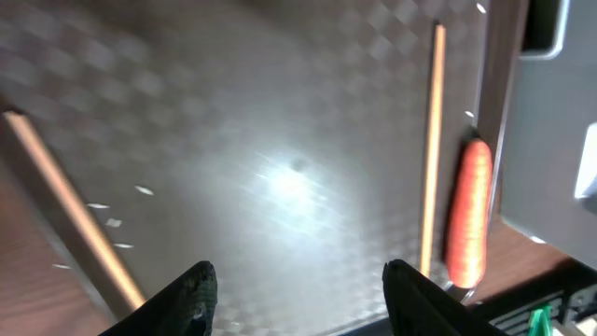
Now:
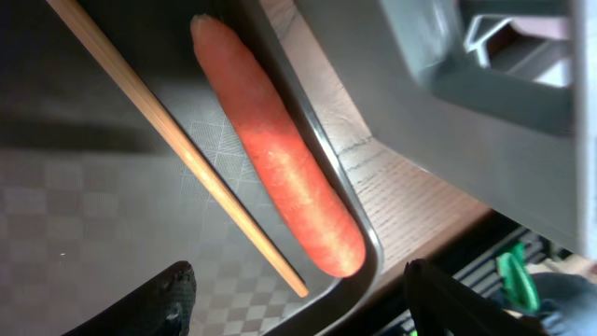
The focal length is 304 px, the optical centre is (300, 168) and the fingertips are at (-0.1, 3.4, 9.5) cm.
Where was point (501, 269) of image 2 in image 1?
[532, 320]
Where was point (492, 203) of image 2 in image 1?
[579, 256]
